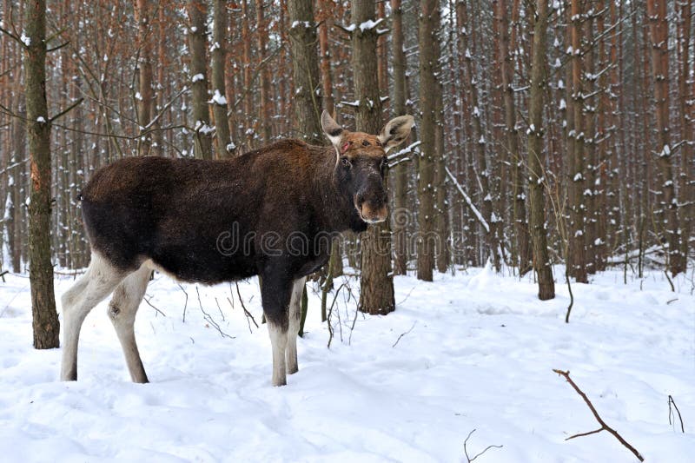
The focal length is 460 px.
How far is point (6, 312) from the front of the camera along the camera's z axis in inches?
243

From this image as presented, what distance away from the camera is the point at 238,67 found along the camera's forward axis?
51.4ft

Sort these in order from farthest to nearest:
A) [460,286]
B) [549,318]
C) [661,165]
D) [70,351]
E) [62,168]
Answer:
1. [62,168]
2. [661,165]
3. [460,286]
4. [549,318]
5. [70,351]

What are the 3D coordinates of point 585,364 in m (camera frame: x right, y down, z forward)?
(2.48, 1.38, 4.82)

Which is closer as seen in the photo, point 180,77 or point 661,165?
point 661,165

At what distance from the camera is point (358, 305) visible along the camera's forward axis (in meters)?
7.02

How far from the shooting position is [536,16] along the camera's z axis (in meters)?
8.20

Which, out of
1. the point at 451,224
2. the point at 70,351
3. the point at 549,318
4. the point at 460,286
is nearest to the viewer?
the point at 70,351

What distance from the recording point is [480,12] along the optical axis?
23.5m

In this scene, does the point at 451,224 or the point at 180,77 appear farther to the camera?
the point at 451,224

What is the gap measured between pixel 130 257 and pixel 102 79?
6825 mm

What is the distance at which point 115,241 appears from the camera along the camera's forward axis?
3.89 metres

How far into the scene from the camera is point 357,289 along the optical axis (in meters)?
9.01

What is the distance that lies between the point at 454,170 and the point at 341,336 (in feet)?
77.9

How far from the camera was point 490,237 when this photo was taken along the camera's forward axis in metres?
15.8

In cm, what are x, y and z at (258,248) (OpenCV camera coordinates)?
(-77, 15, 403)

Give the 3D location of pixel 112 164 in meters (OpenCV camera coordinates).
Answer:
(-2.08, -0.59, 4.11)

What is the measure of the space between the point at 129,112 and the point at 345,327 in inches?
892

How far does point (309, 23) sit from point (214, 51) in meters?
2.86

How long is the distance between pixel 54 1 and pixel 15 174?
13.5 metres

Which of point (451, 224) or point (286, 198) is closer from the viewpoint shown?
point (286, 198)

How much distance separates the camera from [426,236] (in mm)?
11906

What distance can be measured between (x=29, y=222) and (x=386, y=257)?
14.4ft
